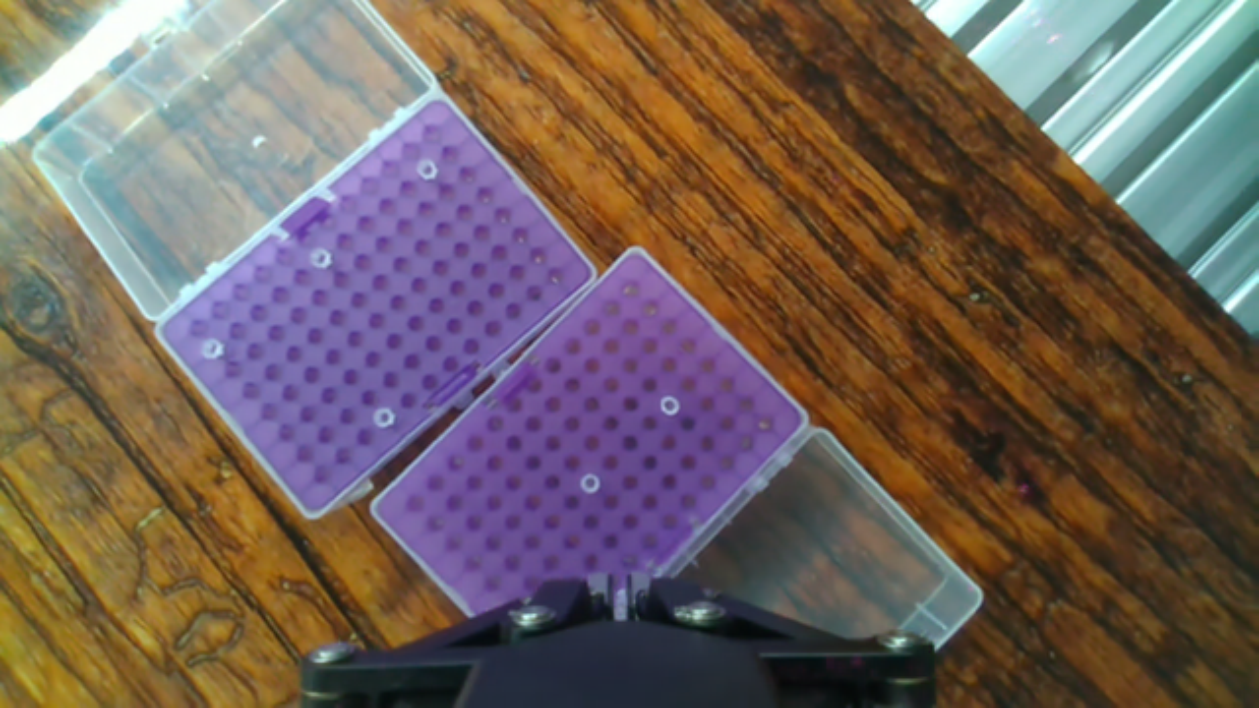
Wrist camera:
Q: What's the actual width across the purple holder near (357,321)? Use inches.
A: 3.2 inches
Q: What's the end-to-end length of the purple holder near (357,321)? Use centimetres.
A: 11.9 centimetres
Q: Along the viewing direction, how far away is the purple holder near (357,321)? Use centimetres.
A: 28.6 centimetres
